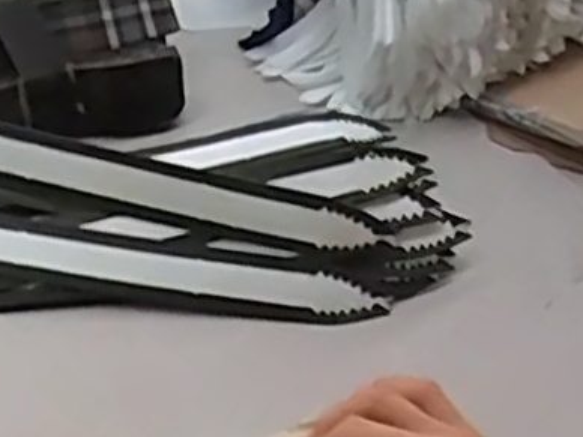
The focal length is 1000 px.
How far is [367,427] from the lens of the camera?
0.445m

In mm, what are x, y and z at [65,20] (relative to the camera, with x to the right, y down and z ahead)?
(-154, -135, 678)

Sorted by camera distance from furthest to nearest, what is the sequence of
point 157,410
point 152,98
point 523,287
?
1. point 152,98
2. point 523,287
3. point 157,410

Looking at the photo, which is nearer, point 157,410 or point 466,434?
point 466,434

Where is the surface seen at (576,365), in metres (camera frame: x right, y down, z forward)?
(0.164, 0.085, 0.580)

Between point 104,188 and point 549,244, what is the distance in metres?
0.277

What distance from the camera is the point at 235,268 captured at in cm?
57.1

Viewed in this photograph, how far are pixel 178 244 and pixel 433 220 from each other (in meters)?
0.152

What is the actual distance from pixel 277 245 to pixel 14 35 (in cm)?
23.9

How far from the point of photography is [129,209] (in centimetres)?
57.7

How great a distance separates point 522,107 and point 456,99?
0.047 meters

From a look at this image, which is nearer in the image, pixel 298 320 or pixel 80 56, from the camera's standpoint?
pixel 298 320

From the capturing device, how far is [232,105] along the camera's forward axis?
719 mm

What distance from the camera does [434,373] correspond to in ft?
1.887

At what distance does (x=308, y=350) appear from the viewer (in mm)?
566

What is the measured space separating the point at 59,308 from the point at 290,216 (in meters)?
0.138

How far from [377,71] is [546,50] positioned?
0.132 metres

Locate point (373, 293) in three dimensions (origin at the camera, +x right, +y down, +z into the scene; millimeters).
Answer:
(47, 43, 581)

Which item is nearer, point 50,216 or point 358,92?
point 50,216

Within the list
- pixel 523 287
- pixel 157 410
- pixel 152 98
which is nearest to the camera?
pixel 157 410

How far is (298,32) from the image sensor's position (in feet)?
2.444

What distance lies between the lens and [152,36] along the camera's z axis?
2.295ft

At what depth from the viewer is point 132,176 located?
57.0 cm
